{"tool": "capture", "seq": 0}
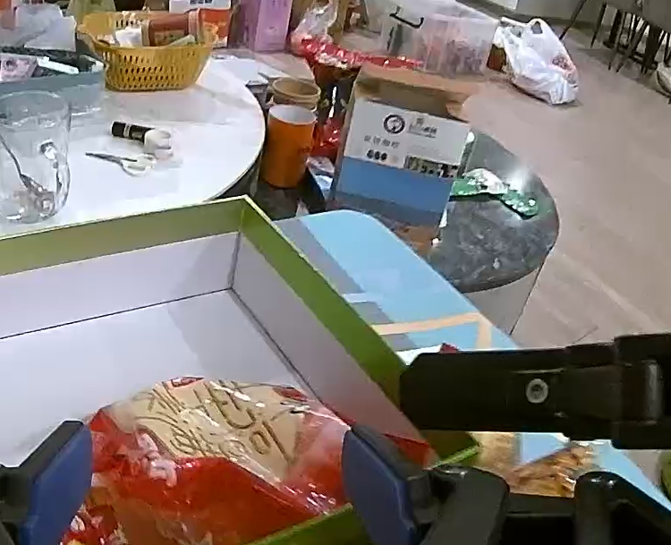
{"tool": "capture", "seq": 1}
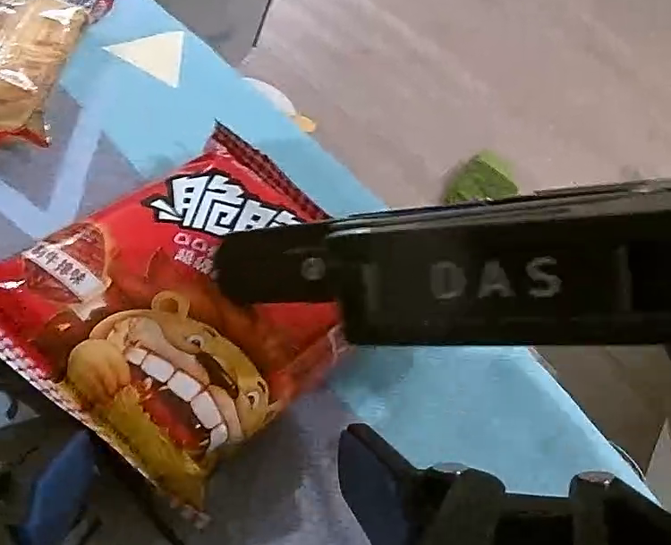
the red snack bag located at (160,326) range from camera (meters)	0.15
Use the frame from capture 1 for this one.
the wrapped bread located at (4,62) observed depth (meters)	0.20
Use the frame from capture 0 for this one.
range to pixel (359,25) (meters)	3.01
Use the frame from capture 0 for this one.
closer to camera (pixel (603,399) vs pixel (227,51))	pixel (603,399)
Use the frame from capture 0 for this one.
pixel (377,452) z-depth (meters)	0.13
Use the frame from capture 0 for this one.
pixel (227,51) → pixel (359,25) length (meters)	0.86
